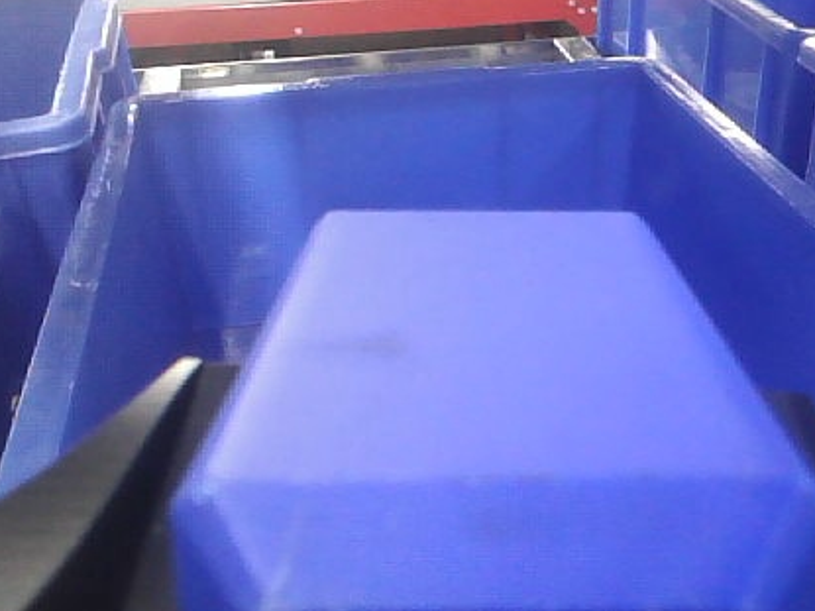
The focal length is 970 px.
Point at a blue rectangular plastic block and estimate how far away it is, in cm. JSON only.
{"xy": [493, 466], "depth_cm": 7.1}
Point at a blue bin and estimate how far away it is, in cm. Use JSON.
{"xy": [209, 191], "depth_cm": 63.6}
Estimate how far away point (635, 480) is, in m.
0.07
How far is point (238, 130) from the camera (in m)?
0.62
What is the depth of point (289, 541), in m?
0.07
